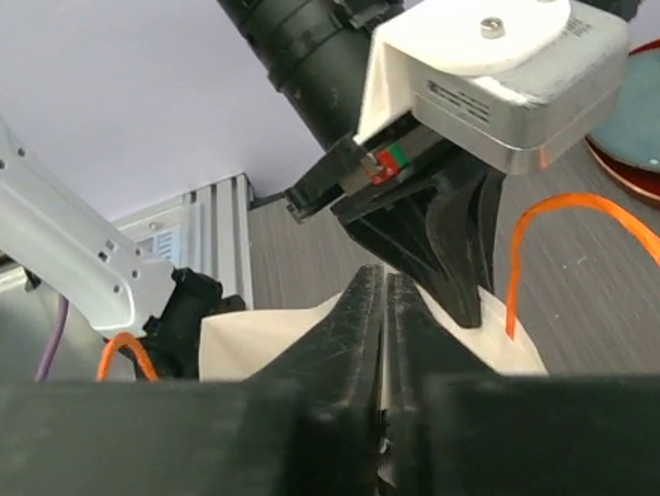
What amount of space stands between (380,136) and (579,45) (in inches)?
2.71

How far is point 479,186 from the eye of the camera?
0.219m

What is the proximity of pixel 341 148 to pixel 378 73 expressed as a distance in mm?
44

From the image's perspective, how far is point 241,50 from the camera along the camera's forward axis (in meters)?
0.686

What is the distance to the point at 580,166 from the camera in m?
0.620

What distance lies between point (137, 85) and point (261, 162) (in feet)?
0.599

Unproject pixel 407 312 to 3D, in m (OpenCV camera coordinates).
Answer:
(0.015, 0.012, 0.111)

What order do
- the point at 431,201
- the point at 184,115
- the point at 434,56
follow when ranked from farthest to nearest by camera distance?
the point at 184,115 → the point at 431,201 → the point at 434,56

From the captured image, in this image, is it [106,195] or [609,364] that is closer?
[609,364]

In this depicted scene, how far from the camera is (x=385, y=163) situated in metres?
0.181

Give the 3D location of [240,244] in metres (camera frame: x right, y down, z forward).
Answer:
(-0.105, -0.005, 0.723)

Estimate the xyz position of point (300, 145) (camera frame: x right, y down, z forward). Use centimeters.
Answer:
(-3.8, -13.8, 79.5)

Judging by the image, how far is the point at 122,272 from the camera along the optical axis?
18.05 inches

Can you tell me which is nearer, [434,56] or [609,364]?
[434,56]

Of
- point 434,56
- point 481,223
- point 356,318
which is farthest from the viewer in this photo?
point 481,223

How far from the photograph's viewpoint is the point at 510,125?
0.426ft

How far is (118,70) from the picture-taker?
68.4cm

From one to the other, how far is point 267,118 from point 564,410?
29.52 inches

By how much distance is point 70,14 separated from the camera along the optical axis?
2.076 ft

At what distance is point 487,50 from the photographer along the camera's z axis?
0.126 meters

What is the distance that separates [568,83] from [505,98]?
1.4 cm

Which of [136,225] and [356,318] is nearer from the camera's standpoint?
[356,318]

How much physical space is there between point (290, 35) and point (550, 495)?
7.56 inches
